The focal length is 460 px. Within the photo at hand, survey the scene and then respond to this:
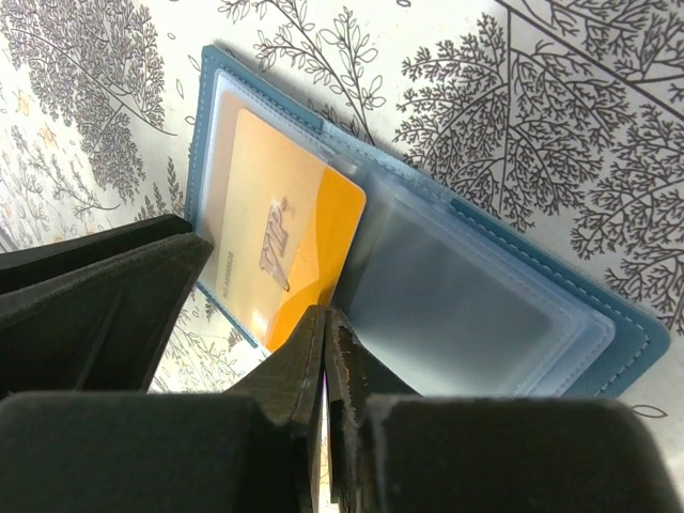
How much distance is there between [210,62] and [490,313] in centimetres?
12.4

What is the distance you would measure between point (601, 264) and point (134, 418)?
10.4 cm

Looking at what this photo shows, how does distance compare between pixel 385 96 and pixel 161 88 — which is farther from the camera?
pixel 161 88

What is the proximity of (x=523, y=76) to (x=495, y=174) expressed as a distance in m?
0.023

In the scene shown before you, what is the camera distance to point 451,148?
118mm

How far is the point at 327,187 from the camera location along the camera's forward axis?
13.7cm

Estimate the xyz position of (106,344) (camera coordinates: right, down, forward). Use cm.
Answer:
(-8.5, 3.2, 16.3)

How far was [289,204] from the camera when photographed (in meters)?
0.150

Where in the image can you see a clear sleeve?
[282, 246]

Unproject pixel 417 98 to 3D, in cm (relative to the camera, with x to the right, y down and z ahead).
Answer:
(1.9, -4.0, 11.9)

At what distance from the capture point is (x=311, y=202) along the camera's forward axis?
143 millimetres

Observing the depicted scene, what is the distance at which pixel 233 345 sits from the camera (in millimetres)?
213

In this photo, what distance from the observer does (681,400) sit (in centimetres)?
10.5

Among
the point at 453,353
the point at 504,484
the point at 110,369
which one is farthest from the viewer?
the point at 110,369

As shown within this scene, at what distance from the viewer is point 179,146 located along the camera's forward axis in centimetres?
18.8

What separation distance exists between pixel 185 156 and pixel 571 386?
159 millimetres

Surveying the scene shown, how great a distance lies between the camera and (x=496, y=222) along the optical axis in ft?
0.385

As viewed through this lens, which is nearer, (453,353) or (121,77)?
(453,353)
